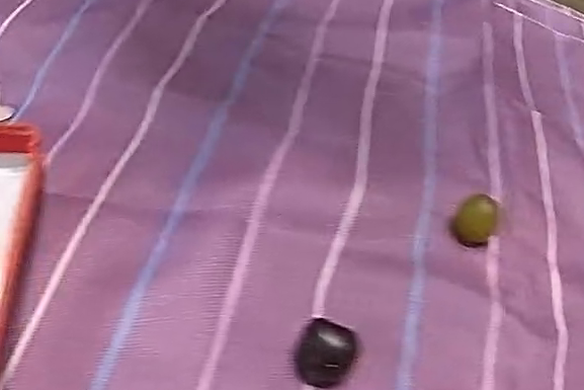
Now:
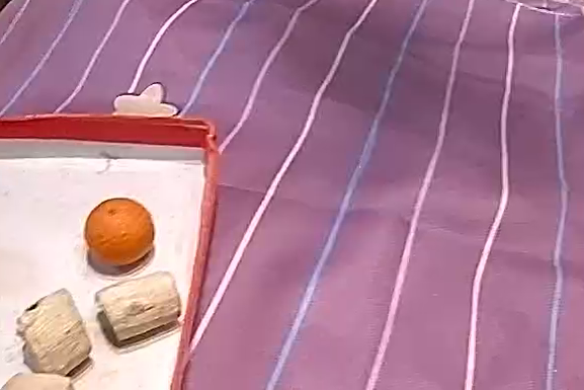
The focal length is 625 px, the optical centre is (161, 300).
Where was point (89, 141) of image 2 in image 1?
out of view
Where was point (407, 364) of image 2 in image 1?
[238, 382]
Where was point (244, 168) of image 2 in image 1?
[74, 173]
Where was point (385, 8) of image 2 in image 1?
out of view
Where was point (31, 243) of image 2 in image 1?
out of view
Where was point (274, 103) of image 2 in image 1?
[112, 100]
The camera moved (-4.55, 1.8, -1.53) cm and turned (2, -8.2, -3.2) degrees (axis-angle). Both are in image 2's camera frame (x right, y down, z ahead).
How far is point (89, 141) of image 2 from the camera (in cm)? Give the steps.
In image 1: out of view, so can't triangulate
Depth ~ 38.0 cm
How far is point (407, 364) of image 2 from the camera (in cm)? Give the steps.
In image 1: (238, 382)
Lens distortion: too large to triangulate
Depth ~ 27.5 cm
